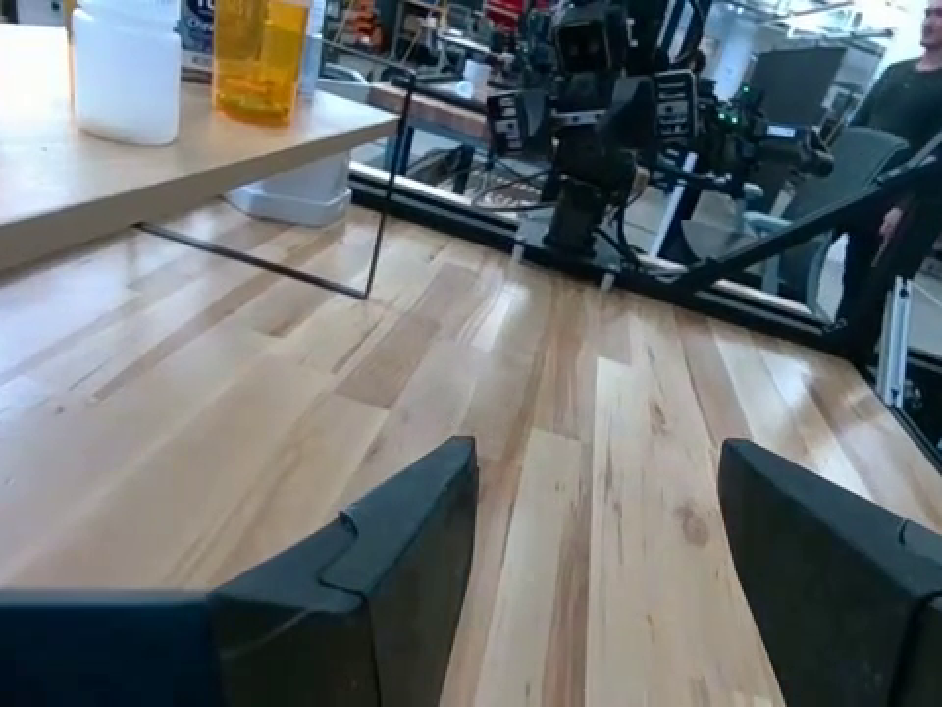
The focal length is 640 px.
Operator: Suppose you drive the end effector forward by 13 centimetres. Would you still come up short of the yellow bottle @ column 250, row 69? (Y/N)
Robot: Y
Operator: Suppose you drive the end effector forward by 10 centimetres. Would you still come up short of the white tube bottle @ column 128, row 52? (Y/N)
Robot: Y
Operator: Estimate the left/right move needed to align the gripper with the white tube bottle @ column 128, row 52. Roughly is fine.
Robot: Left by 16 centimetres
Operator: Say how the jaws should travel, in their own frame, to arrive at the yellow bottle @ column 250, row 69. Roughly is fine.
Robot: Left by 16 centimetres, up by 8 centimetres, forward by 24 centimetres
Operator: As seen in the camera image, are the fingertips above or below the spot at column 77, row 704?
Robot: Above
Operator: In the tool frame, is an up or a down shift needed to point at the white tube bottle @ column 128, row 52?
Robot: Up
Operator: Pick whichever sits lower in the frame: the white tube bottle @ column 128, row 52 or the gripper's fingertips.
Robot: The gripper's fingertips
